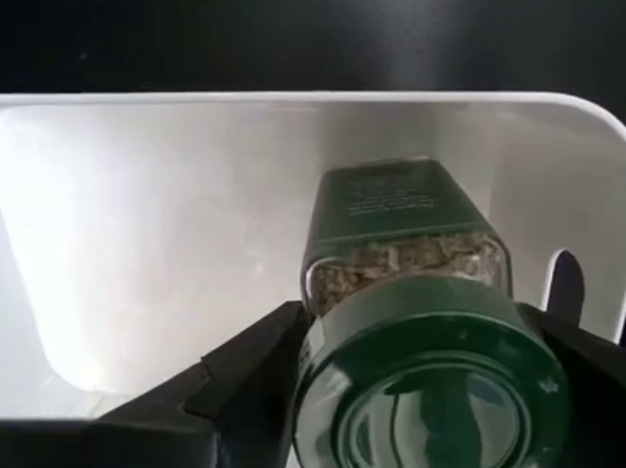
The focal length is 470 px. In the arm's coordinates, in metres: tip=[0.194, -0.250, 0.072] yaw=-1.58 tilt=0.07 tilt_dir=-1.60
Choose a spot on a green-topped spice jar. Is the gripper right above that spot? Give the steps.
Green-topped spice jar: pixel (412, 370)
Where the gripper would land: (413, 322)
Offset right in the image ≈ -0.006 m
Offset up in the image ≈ 0.015 m, ignoring height (the point only appears below the landing spot because of the viewpoint)
Image right, in the arm's axes = (cos(yaw), sin(yaw)) = (cos(-1.58), sin(-1.58)) = (-0.009, -1.000)
Image up, in the arm's axes = (-sin(yaw), cos(yaw)) = (1.000, -0.009)
Move = offset right * image right + offset up * image up = -0.006 * (-0.009, -1.000) + 0.015 * (1.000, -0.009) = (0.015, 0.006) m
New position = tip + move = (0.194, -0.250) + (0.015, 0.006) = (0.209, -0.244) m
Length of the move = sqrt(0.015^2 + 0.006^2) = 0.016 m
Lined up (within 0.02 m)? 0.016 < 0.02, so yes
